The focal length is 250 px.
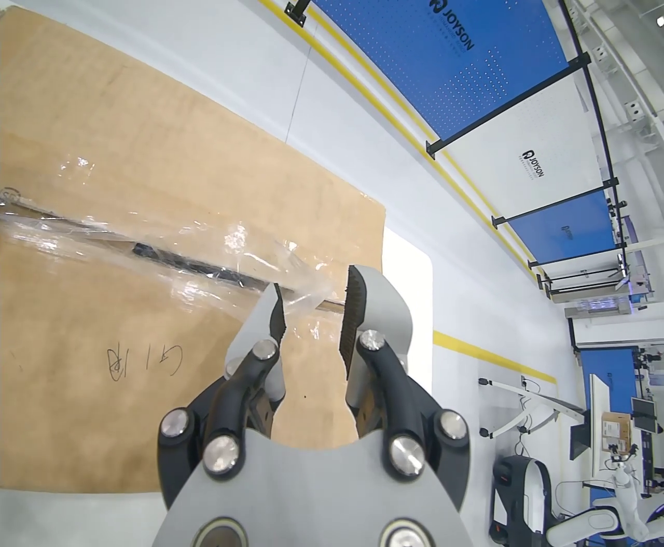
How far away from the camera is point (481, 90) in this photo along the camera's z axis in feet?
5.547

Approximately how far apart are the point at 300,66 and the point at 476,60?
1.178 metres

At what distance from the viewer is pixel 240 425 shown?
68 millimetres

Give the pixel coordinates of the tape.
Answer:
(306,287)

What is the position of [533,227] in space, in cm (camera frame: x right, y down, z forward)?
(254.6, -64.1, 293.0)

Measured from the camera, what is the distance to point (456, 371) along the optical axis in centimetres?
165.0

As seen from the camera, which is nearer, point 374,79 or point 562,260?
point 374,79

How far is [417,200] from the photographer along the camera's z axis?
185.3 cm

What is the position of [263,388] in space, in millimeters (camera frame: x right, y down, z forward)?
(-20, 37, 85)

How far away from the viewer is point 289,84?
1.297 metres

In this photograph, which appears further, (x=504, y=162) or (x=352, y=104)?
(x=504, y=162)

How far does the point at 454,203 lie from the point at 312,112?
1576 millimetres

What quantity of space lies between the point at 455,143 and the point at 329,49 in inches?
50.82

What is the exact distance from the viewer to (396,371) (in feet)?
0.251

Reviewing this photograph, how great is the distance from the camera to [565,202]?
2.474 m

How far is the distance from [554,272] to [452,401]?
12.494 ft

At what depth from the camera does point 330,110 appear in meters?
1.452

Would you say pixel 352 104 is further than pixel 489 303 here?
No
